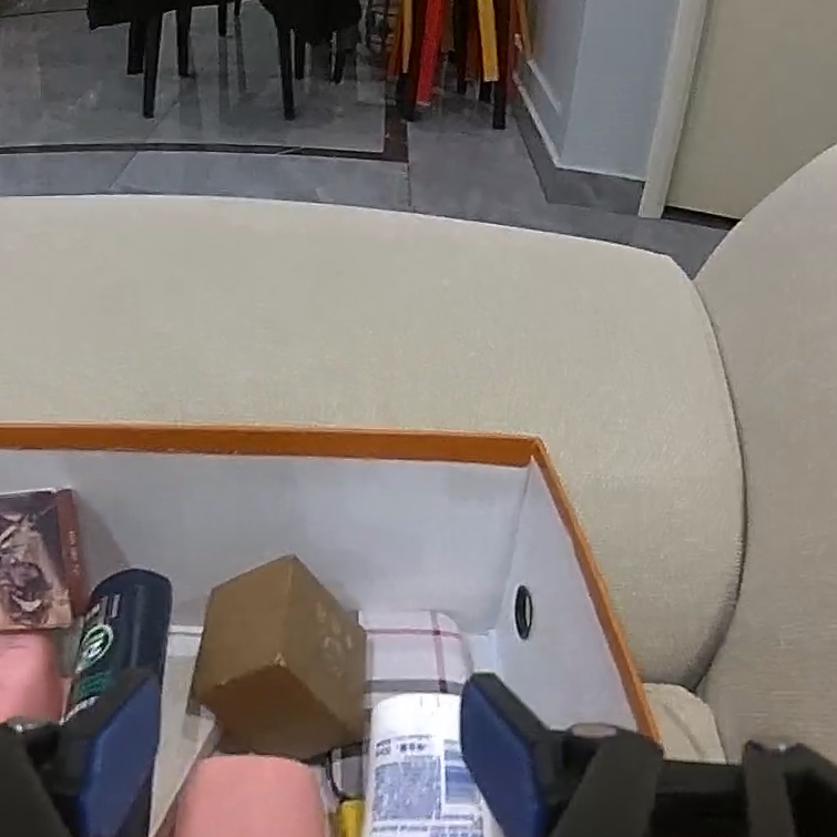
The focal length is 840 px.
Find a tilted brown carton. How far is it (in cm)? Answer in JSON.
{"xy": [283, 657], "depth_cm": 28.4}
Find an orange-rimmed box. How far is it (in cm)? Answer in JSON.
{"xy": [205, 441], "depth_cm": 31.6}
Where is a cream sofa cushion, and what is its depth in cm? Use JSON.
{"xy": [261, 323], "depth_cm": 43.0}
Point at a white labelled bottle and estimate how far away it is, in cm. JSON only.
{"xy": [427, 810], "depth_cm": 26.1}
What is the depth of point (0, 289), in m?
0.443
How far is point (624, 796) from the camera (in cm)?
7.9
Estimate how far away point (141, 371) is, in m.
0.414
